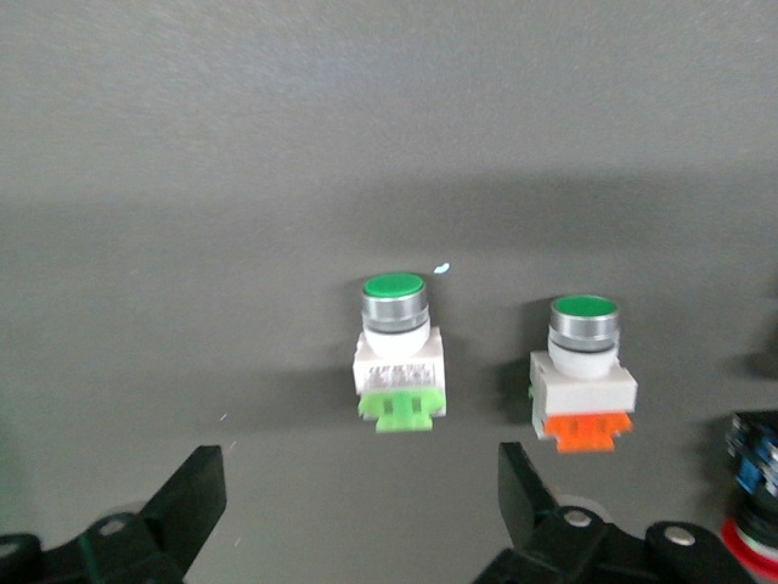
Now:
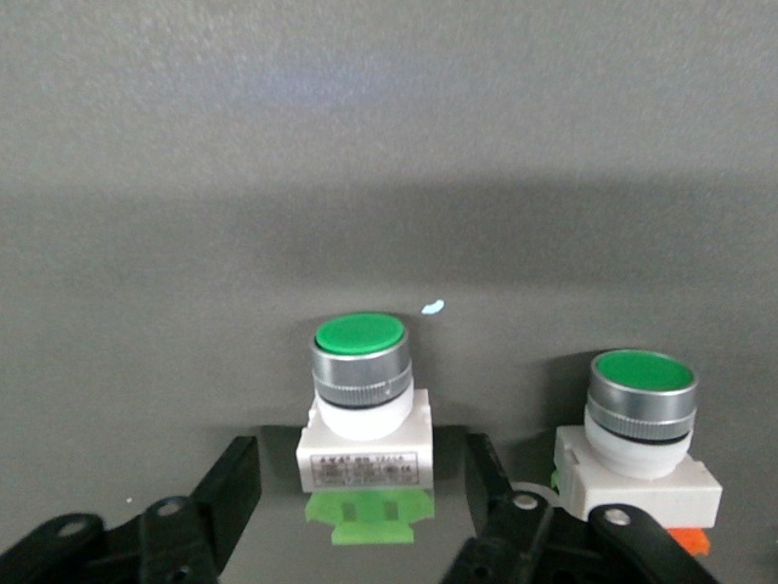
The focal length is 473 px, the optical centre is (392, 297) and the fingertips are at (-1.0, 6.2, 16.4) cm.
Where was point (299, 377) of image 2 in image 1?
[347, 322]
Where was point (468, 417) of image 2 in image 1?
[468, 346]
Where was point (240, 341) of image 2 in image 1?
[306, 296]
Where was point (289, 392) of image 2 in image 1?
[340, 332]
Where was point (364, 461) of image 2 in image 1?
[398, 370]
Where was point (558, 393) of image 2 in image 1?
[530, 327]
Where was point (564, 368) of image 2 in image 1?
[533, 309]
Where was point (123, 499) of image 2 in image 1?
[219, 417]
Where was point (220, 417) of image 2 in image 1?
[290, 353]
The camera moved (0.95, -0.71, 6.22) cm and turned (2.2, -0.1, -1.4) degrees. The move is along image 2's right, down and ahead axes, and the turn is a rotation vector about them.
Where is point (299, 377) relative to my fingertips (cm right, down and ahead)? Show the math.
In image 1: (347, 322)
Lens distortion: small
Without the rotation = (347, 322) rotated by (-2.2, 0.1, 1.4) degrees = (347, 339)
Disparity in x = 347 - 299 = 48 px
Pixels from centre = 347 - 392 = -45 px
Depth = (focal length × move right - pixels from centre × move ahead) / disparity = (473 × 0.95 - (-45) × 6.22) / 48 = (449.35 - (-279.9)) / 48 = 729.25 / 48 = 15.2 cm
Right of the camera = (x - centre x) × depth / focal length = (299 - 392) × 15.2 / 473 = -3.0 cm
Down from the camera = (y - centre y) × depth / focal length = (377 - 297) × 15.2 / 473 = 2.6 cm
From the fingertips = (right, down, depth) - fingertips = (-3.0, 2.6, 15.2) - (-1.0, 6.2, 16.4) = (-2.0, -3.6, -1.2) cm
Between the fingers? no
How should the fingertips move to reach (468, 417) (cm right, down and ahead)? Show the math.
In image 1: (468, 346)
Lens distortion: small
Without the rotation = (468, 346) rotated by (-2.2, 0.1, 1.4) degrees = (468, 366)
Disparity in y = 366 - 417 = -51 px
Pixels from centre = 366 - 297 = 69 px
Depth = (focal length × move down - pixels from centre × move ahead) / disparity = (473 × (-0.71) - 69 × 6.22) / (-51) = (-335.83 - 429.18) / (-51) = -765.01 / (-51) = 15.0 cm
Right of the camera = (x - centre x) × depth / focal length = (468 - 392) × 15.0 / 473 = 2.4 cm
Down from the camera = (y - centre y) × depth / focal length = (417 - 297) × 15.0 / 473 = 3.8 cm
From the fingertips = (right, down, depth) - fingertips = (2.4, 3.8, 15.0) - (-1.0, 6.2, 16.4) = (3.4, -2.4, -1.4) cm
Between the fingers? no
